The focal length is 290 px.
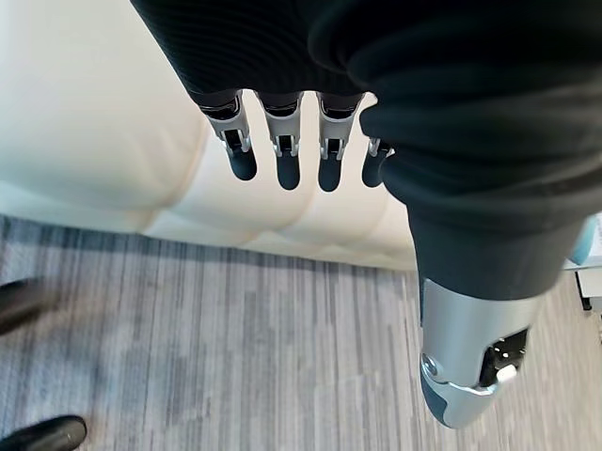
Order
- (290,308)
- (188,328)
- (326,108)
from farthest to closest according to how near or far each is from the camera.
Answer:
(290,308), (188,328), (326,108)

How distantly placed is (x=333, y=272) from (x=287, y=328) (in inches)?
9.77

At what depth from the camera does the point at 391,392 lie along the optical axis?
1.061 meters

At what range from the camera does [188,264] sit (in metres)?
0.654

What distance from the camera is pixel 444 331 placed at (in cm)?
6.5

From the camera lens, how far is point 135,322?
1.883 ft

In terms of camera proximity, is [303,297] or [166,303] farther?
[303,297]

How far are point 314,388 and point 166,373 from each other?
41.4 centimetres

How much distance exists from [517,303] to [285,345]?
2.578ft

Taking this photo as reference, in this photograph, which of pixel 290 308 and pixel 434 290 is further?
pixel 290 308

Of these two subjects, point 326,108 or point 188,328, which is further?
point 188,328

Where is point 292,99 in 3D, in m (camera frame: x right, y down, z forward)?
(-0.006, -0.063, 0.130)

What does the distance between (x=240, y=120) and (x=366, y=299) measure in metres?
0.973

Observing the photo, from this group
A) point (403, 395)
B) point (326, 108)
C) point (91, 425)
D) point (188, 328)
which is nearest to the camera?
point (326, 108)

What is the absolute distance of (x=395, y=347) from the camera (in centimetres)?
112.0

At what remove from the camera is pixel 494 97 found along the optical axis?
0.144ft

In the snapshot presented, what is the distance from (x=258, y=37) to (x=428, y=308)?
73mm

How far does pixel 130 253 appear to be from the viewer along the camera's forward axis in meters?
0.591

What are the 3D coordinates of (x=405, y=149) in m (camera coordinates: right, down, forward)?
(0.020, -0.018, 0.058)

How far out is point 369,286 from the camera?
3.498 feet

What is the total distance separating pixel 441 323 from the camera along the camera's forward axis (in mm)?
65

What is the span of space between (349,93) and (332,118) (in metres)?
0.055

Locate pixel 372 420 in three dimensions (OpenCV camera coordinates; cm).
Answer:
(22.1, 59.1, 97.3)
